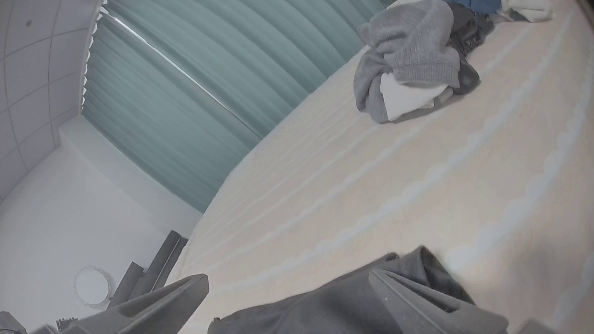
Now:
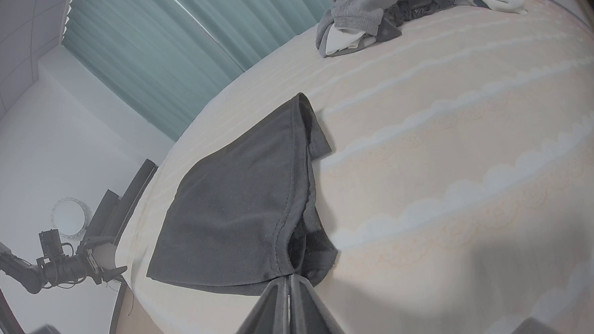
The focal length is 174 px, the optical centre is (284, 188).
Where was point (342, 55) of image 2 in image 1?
[412, 119]
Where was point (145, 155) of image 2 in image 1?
[169, 225]
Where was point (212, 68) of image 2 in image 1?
[229, 138]
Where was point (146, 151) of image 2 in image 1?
[170, 221]
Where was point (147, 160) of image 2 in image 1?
[171, 232]
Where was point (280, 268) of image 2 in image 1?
out of view
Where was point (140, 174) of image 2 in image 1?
[165, 247]
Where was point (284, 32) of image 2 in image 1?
[294, 93]
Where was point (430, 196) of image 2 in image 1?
out of view
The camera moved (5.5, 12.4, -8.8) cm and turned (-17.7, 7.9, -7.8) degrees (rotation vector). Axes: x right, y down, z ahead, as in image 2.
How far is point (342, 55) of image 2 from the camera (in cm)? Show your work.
In image 1: (412, 119)
Lens distortion: too large to triangulate
Estimated depth: about 27.6 cm
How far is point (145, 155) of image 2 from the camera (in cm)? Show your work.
In image 1: (169, 225)
Lens distortion: too large to triangulate
Estimated depth: about 196.6 cm
